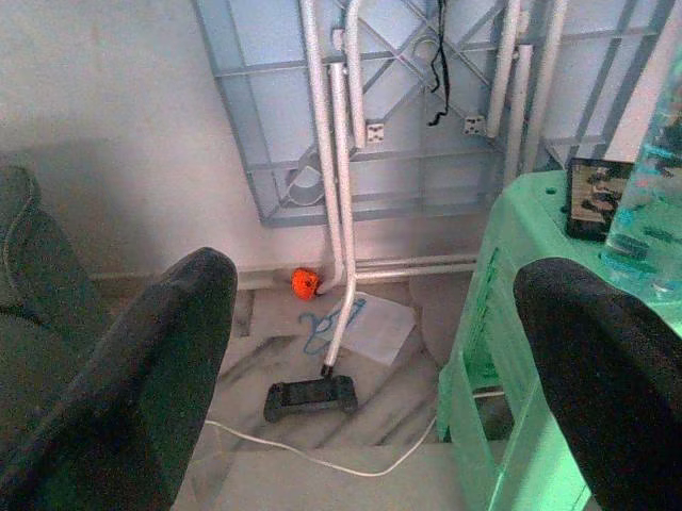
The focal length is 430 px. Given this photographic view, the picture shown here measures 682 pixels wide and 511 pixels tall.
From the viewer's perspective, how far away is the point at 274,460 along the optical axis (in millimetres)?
870

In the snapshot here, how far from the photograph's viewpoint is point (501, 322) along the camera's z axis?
55.0 centimetres

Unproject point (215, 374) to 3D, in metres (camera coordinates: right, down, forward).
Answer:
(-0.027, 0.027, 0.093)

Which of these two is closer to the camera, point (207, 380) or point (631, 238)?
point (207, 380)

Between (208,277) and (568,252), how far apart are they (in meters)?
0.403

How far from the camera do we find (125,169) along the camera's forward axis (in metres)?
1.064

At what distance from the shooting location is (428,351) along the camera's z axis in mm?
995

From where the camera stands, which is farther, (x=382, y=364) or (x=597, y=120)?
(x=382, y=364)

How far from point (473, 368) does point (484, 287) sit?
0.594 ft

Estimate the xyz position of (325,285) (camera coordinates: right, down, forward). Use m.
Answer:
(-0.048, 0.097, 1.190)

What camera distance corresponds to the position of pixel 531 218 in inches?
18.13

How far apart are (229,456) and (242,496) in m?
0.089

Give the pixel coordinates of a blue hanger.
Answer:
(325, 318)

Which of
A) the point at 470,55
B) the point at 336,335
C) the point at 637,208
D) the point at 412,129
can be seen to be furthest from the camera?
the point at 336,335

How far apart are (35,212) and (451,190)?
0.814 metres

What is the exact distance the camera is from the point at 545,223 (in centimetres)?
45.0

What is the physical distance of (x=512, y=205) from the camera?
1.609 ft

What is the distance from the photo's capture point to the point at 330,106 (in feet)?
2.619
